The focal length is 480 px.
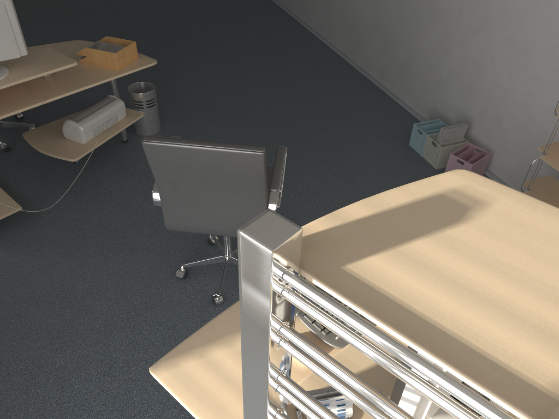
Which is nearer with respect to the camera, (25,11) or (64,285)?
(64,285)

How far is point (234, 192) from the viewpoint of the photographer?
2092 mm

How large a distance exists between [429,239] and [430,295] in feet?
0.44

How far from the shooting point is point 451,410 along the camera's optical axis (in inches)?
25.4

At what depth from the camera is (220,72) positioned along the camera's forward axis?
4.87 m

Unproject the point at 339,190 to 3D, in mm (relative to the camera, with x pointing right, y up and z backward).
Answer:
(426, 137, -3418)

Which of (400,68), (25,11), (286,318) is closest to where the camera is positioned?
(286,318)

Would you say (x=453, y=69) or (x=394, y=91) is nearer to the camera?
(x=453, y=69)

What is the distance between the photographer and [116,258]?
9.31 feet

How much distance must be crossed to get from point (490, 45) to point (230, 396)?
9.93 ft

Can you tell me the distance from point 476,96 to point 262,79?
2.06m

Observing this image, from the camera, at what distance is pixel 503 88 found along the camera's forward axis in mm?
3330

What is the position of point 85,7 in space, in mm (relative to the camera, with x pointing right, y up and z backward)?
(-2502, 2608, -6259)

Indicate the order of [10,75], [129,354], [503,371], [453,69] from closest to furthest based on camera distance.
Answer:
[503,371] → [129,354] → [10,75] → [453,69]

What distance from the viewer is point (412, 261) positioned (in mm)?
825

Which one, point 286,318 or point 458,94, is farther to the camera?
point 458,94

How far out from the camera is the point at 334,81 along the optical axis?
15.7 feet

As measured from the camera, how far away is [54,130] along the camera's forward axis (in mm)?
3382

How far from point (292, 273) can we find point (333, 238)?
0.13 meters

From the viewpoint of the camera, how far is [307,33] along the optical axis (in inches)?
228

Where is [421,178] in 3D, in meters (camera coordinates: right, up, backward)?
(1.04, 0.23, -3.56)

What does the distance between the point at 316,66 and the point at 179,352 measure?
4.08 meters

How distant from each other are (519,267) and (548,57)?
267 centimetres
